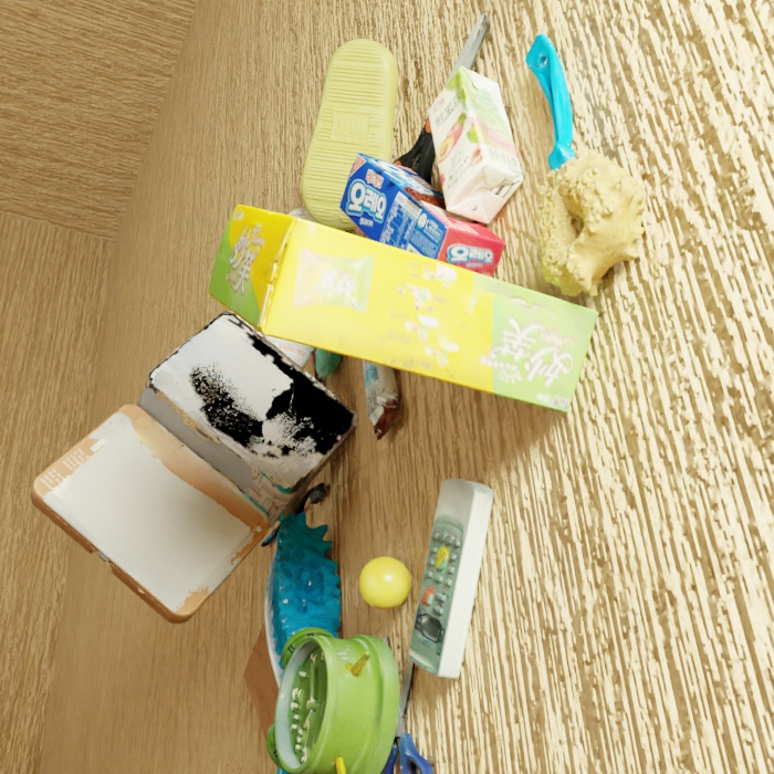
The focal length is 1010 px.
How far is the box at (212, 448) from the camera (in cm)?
92.0
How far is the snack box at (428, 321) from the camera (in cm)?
65.5
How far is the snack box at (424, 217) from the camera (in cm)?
83.9
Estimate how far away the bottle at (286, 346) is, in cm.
110.0
